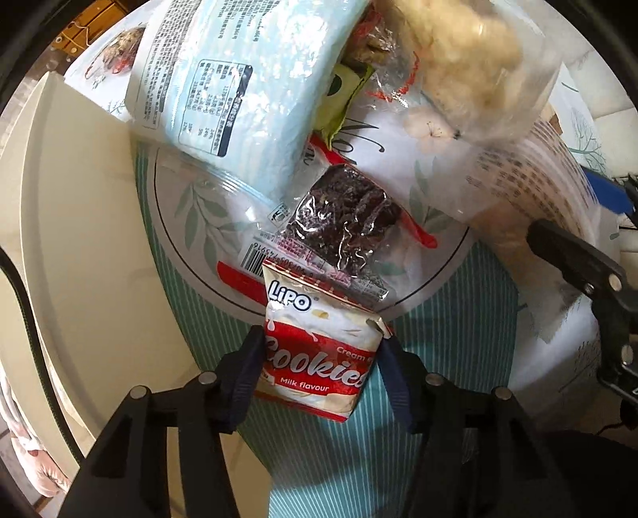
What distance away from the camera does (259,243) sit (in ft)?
0.416

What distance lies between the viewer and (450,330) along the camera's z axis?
12.9cm

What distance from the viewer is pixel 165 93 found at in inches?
3.40

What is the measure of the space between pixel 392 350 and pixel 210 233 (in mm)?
112

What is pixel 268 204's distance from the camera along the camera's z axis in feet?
0.401

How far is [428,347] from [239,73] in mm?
174

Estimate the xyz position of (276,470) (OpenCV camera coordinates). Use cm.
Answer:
(-3.4, 16.6, 15.1)

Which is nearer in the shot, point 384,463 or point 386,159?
point 386,159

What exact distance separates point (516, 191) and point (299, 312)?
0.384ft

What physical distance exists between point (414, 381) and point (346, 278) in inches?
2.44

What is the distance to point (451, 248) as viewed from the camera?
0.123 m

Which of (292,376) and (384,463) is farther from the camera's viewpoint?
(384,463)

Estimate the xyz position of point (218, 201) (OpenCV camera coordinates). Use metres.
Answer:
(-0.055, -0.038, 0.125)

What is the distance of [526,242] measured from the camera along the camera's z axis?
0.092 meters

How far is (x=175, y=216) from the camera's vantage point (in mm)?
127

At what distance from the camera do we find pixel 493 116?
6.9 centimetres

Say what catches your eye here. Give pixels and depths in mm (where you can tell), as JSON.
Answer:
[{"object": "leaf-patterned round mat", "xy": [191, 215], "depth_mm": 127}, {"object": "large light-blue bag", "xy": [247, 80], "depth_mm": 79}, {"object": "dark brownie pack", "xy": [343, 223], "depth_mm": 112}, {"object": "cream box", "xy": [80, 239]}]
